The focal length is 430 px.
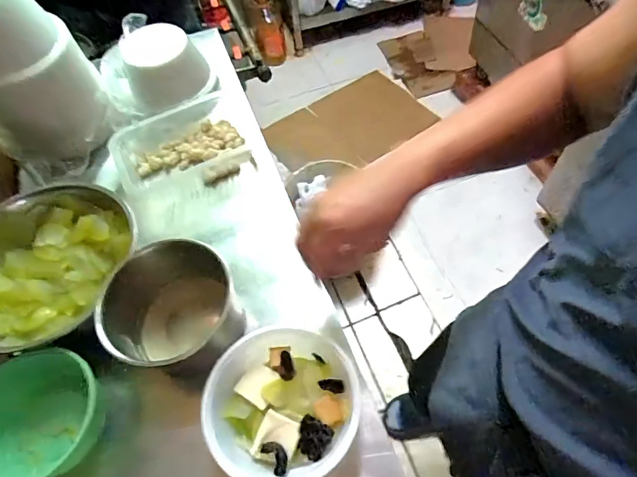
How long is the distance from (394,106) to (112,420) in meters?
1.928

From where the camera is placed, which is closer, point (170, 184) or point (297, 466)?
point (297, 466)

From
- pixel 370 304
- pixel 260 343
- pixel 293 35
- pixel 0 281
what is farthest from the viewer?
pixel 293 35

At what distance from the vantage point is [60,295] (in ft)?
1.998

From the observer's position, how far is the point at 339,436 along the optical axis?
1.494 ft

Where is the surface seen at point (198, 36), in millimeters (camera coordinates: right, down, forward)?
(-240, -409, 880)

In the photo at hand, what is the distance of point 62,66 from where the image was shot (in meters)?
0.648

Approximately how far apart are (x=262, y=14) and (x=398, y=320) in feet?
5.080

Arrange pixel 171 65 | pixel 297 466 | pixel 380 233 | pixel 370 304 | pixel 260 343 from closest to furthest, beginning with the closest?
pixel 380 233 < pixel 297 466 < pixel 260 343 < pixel 171 65 < pixel 370 304

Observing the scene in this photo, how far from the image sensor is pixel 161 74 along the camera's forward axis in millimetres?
743

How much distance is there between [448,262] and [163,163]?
116.5 centimetres

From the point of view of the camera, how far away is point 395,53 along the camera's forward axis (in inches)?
89.84

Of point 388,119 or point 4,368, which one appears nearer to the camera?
point 4,368

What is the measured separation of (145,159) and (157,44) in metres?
0.201

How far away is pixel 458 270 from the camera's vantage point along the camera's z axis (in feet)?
5.174

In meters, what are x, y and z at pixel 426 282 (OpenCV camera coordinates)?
(0.391, 0.158, 1.500)

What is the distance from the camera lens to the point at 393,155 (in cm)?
42.0

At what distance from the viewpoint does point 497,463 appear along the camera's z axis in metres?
0.410

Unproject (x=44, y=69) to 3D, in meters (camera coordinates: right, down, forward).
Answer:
(-0.385, -0.239, 0.631)

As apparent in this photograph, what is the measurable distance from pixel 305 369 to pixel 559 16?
1.492 m

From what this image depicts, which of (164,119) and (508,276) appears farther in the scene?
(508,276)

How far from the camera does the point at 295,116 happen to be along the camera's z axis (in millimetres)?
2012

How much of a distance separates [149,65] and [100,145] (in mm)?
168
